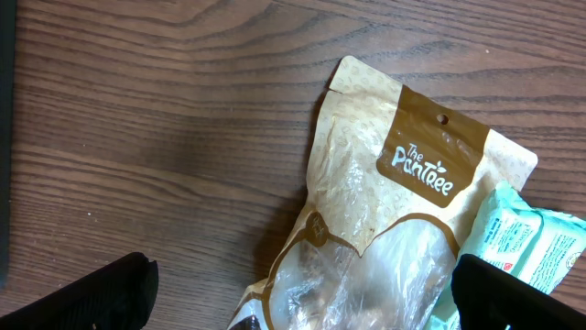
**Question:** If only the gripper can be moved, which way, left or right, should it go in the camera image to line up with the teal wipes pack at x=526, y=238?
**Answer:** Right.

**Question:** Which side should I shove the teal wipes pack at x=526, y=238 from, right or left, so it slides out of the frame across the closer side edge?
**Answer:** Left.

